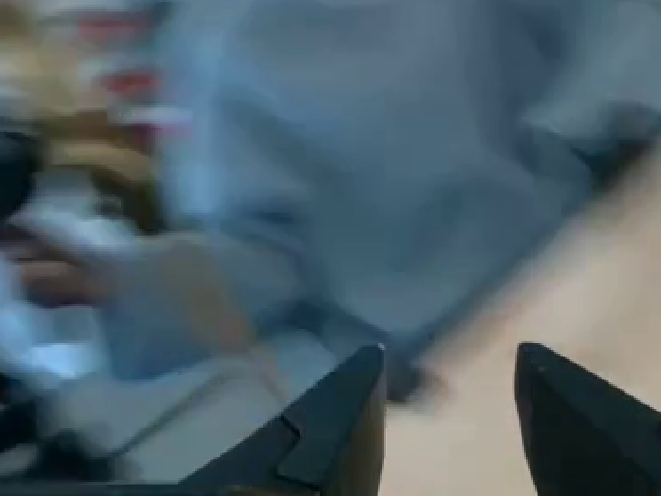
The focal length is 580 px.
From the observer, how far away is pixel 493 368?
1.029ft

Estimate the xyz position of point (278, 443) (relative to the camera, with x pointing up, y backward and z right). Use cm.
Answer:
(-2.3, -6.7, -0.6)

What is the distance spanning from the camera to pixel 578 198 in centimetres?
41.1

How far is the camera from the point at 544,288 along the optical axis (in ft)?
1.165

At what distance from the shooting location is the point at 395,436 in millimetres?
305

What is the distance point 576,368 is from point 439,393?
9.47 inches

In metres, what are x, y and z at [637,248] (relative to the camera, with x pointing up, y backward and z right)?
(0.000, -0.346, 0.196)

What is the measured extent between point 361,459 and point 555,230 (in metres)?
0.374

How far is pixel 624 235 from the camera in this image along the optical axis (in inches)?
14.27

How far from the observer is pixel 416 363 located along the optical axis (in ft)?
1.152

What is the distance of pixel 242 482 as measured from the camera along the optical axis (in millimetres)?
57

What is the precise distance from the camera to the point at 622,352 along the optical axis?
0.911 feet

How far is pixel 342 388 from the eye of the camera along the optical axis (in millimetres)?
84

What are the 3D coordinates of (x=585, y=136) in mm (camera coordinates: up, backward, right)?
(86, -419, 195)
